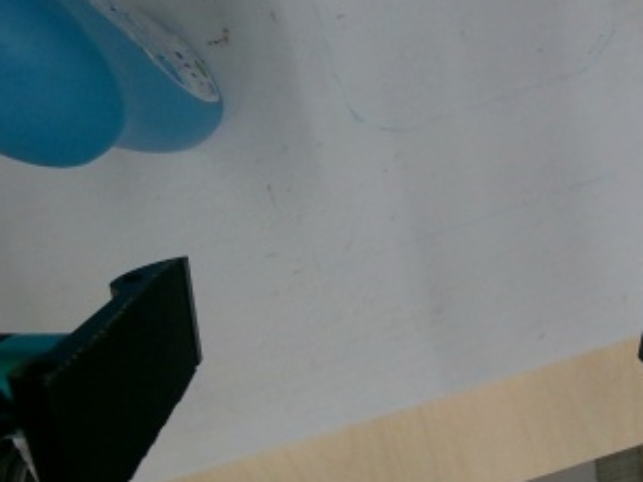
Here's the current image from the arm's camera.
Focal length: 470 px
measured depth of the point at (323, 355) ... 0.338m.
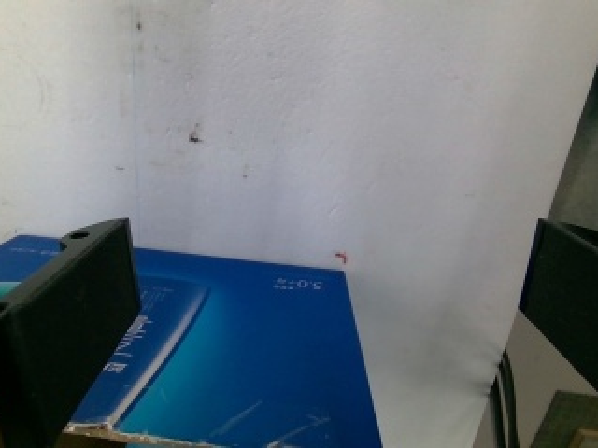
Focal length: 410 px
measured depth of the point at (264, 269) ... 0.292m.
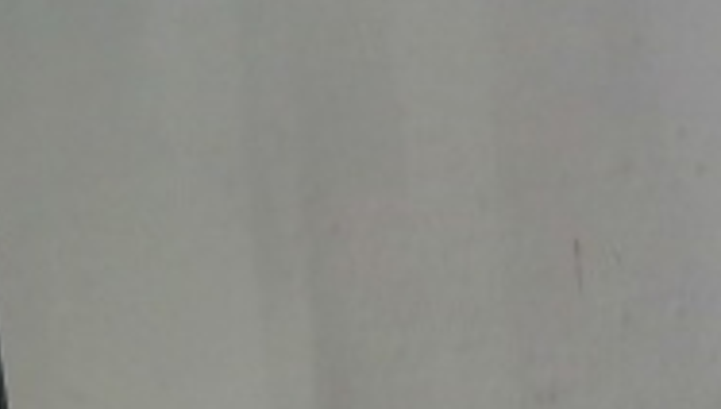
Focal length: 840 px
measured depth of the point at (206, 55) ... 0.236m.
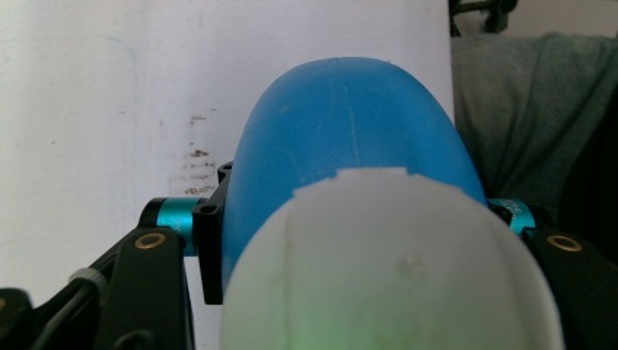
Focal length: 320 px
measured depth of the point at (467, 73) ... 0.367m.
